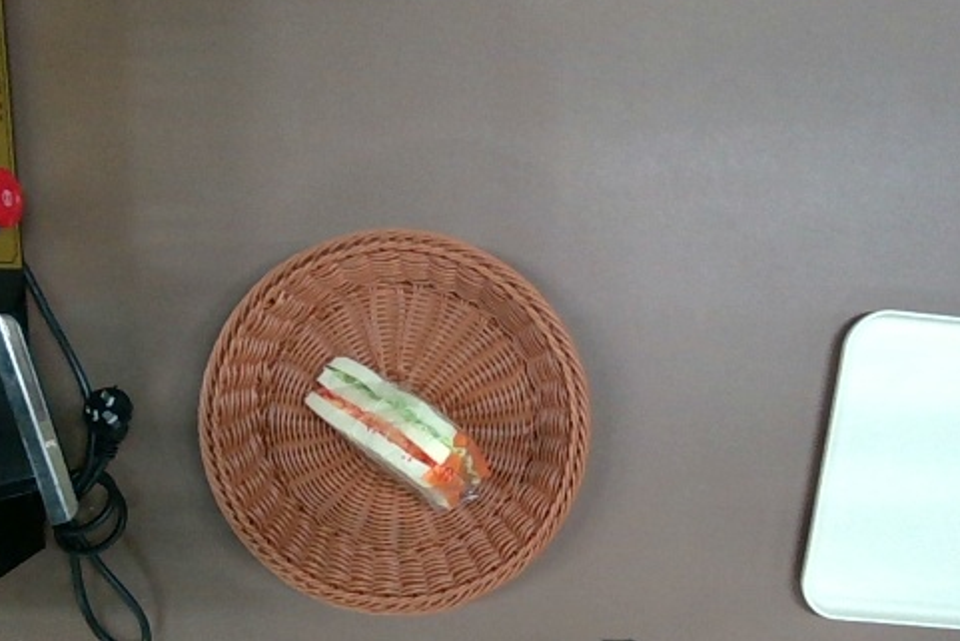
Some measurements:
The round reddish-brown wicker basket at (272,490) vs the sandwich: which is smaller in real life?
a. the round reddish-brown wicker basket b. the sandwich
Answer:
b
right or left: to end up in the horizontal centre of the frame, which way does the round reddish-brown wicker basket at (272,490) move?
a. left b. right
Answer:
b
Using the wrist camera's axes, express the position of the sandwich at (400,436) relative to the round reddish-brown wicker basket at (272,490) as left/right, up/down and forward/back distances.
a. right 4.1 inches, down 1.8 inches, back 1.4 inches b. right 4.1 inches, up 1.8 inches, back 1.4 inches c. left 4.1 inches, up 1.8 inches, back 1.4 inches d. left 4.1 inches, down 1.8 inches, back 1.4 inches
Answer:
b
